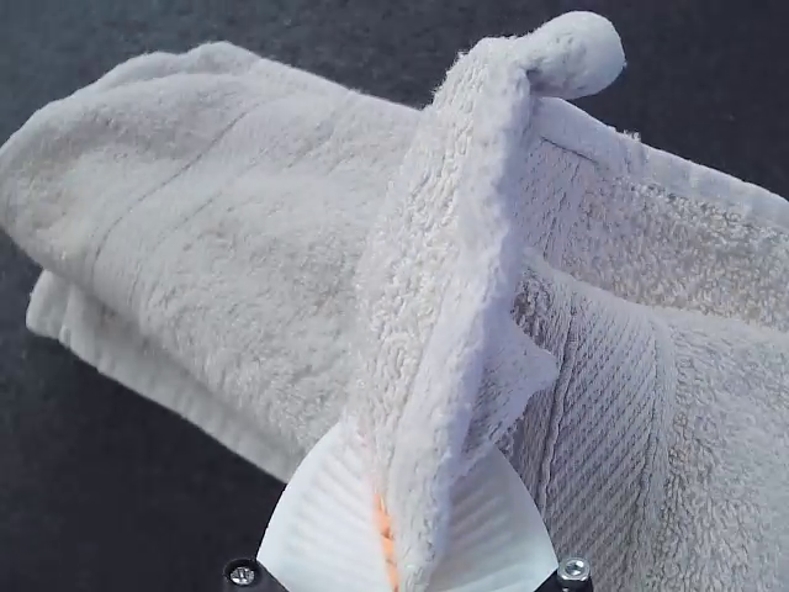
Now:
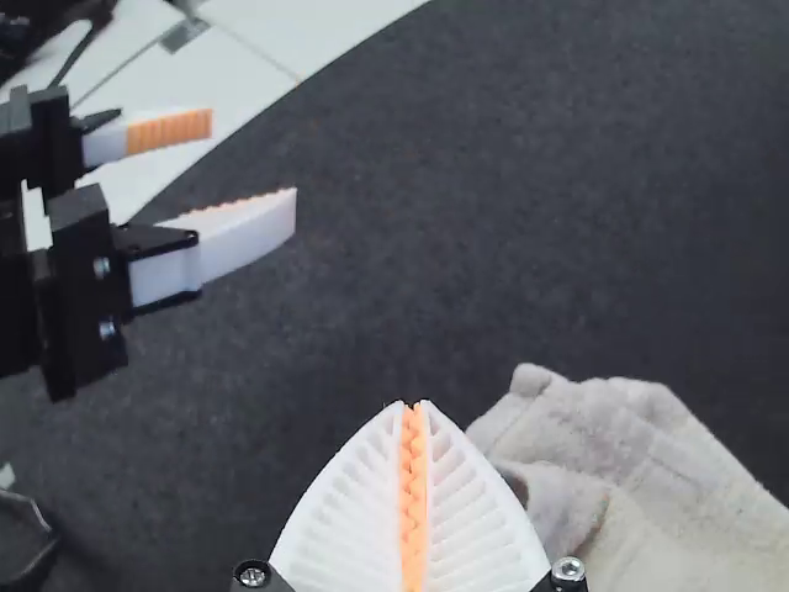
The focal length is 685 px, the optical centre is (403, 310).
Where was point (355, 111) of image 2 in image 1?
out of view
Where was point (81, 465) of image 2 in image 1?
out of view
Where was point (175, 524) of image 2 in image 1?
out of view
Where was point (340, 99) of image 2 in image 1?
out of view
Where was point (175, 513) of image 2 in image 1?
out of view
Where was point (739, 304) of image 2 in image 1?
out of view
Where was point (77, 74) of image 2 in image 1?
out of view
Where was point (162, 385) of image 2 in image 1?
out of view
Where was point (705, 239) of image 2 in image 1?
out of view
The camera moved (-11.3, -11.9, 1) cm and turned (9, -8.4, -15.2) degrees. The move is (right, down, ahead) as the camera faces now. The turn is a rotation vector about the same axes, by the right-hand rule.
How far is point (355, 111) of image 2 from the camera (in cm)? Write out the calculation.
In image 1: out of view, so can't triangulate
Estimated depth: about 41.4 cm
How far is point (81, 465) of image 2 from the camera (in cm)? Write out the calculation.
In image 1: out of view, so can't triangulate
Estimated depth: about 32.9 cm
